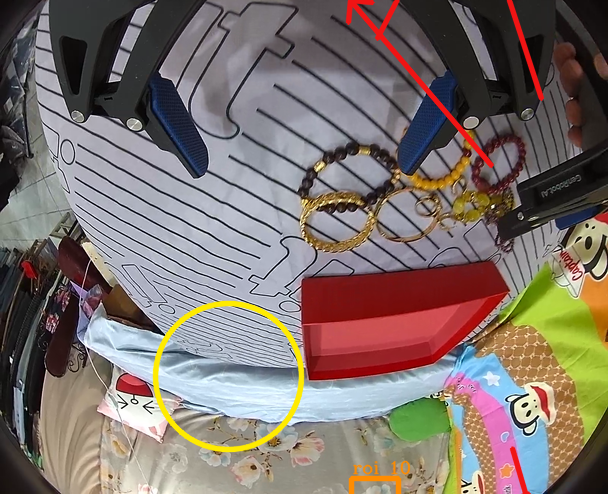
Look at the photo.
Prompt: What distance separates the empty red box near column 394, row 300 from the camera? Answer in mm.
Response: 201

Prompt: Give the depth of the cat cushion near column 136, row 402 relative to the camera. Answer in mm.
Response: 675

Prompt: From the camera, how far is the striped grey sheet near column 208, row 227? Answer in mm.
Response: 187

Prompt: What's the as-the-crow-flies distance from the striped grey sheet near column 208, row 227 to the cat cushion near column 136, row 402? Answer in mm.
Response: 1145

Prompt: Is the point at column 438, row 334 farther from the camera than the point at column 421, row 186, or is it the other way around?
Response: point at column 438, row 334

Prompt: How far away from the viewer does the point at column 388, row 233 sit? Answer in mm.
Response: 196

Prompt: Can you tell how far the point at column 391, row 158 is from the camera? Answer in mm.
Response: 148

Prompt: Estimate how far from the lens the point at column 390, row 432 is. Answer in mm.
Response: 892

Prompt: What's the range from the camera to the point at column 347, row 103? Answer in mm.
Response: 124

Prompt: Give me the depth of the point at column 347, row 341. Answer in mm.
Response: 344

